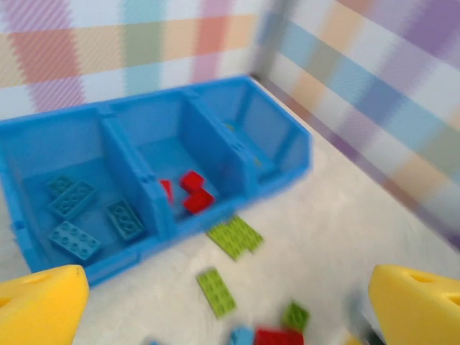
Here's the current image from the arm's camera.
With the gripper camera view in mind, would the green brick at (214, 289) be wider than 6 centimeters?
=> no
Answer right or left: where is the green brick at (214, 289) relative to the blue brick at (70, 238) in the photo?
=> right
